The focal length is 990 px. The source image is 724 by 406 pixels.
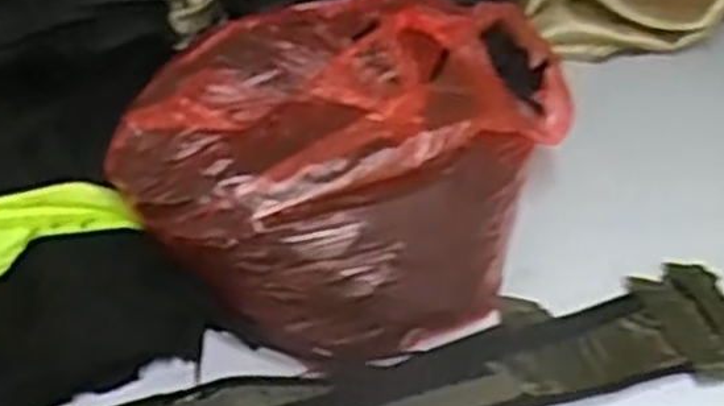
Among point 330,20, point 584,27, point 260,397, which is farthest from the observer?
point 584,27

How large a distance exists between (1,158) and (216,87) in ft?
0.515

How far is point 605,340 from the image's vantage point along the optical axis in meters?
0.649

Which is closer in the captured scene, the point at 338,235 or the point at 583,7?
the point at 338,235

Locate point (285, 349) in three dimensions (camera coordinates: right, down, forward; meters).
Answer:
(-0.050, 0.097, 0.645)

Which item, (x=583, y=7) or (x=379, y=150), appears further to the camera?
(x=583, y=7)

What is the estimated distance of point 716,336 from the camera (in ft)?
2.173

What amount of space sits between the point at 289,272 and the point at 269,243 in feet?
0.074

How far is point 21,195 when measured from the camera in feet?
2.199

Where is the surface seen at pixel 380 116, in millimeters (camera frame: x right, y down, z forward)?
(12, -57, 648)

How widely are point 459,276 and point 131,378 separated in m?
0.228

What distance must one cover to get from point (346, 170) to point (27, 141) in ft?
0.740

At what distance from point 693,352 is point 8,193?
471 millimetres

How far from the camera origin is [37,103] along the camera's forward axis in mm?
713

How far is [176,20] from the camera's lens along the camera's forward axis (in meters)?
0.945

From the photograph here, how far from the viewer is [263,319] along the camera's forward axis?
0.642 metres

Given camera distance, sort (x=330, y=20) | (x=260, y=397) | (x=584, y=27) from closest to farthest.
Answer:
(x=260, y=397) → (x=330, y=20) → (x=584, y=27)

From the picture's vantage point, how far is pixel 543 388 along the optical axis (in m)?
0.614

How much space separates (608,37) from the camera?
974 mm

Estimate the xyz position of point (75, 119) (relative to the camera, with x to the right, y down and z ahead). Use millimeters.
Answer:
(-206, -60, 707)

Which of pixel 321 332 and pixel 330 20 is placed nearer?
pixel 321 332

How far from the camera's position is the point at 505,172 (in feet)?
2.185
